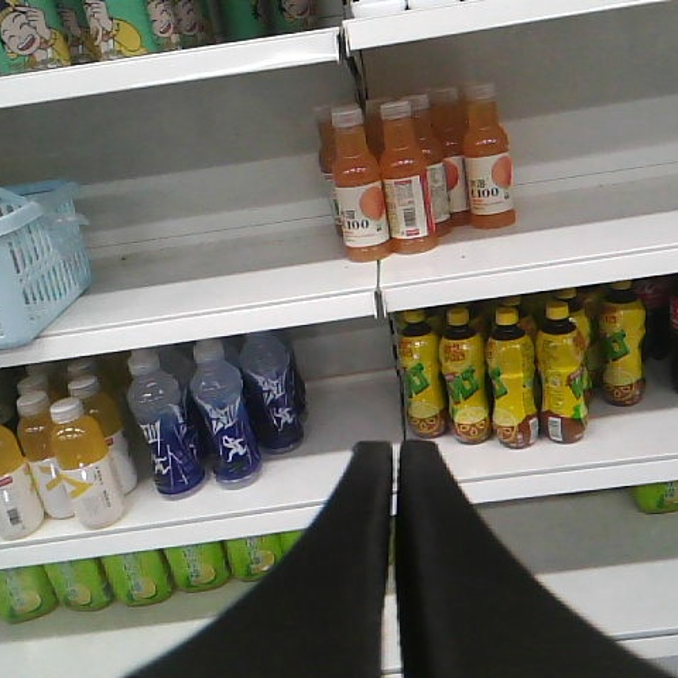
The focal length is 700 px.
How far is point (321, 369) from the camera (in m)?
1.27
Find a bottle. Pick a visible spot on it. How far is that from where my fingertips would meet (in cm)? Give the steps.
Where the fingertips would meet: at (394, 491), depth ≈ 12.0 cm
Bottle: at (486, 144), depth ≈ 96.4 cm
Ahead = object depth - fingertip depth = 96.4 - 12.0 = 84.4 cm
Right of the fingertips ≈ 12.8 cm
Down from the fingertips ≈ -26.8 cm
Total distance = sqrt(ahead^2 + right^2 + down^2) = sqrt(84.4^2 + 12.8^2 + (-26.8)^2) = 89.5 cm
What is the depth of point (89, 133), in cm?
110.6
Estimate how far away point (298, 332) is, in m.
1.24
